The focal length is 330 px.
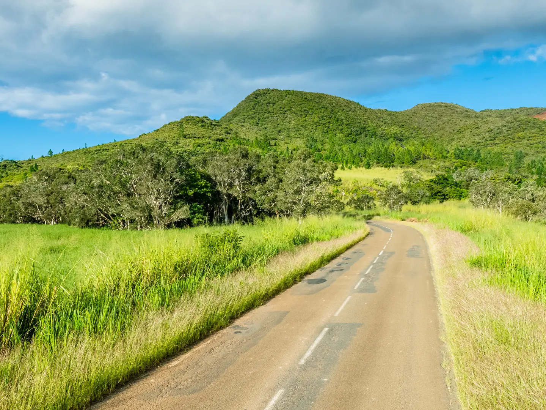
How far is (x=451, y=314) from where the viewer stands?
25.9 feet

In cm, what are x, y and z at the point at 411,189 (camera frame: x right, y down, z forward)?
(3239, -365, 7674)

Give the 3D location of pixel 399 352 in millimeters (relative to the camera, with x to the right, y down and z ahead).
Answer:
(2634, 3056, 6828)

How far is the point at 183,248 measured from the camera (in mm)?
11311

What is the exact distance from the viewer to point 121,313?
7.30 metres

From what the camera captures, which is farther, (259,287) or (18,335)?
(259,287)

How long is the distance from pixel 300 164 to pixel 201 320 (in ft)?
109

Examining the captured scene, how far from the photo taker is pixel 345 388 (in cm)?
552

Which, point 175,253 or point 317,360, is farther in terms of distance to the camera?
point 175,253

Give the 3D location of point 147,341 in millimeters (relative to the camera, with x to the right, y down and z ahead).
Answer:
(-2483, 2706, 6729)

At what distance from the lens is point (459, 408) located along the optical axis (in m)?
4.84

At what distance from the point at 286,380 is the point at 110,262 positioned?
577 cm

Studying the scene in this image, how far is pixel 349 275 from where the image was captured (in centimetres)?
1443

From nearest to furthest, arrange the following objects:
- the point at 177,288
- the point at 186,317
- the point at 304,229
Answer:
the point at 186,317, the point at 177,288, the point at 304,229

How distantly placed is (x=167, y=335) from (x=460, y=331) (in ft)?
20.1

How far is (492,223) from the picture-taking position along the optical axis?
2536 centimetres

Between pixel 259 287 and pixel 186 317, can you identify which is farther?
pixel 259 287

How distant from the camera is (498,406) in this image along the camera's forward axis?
428 centimetres

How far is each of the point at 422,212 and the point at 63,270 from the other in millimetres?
62894

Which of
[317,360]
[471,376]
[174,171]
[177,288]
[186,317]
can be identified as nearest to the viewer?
[471,376]

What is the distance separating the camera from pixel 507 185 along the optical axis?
6209cm

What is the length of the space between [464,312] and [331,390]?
4101 mm

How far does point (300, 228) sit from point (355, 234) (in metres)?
7.20
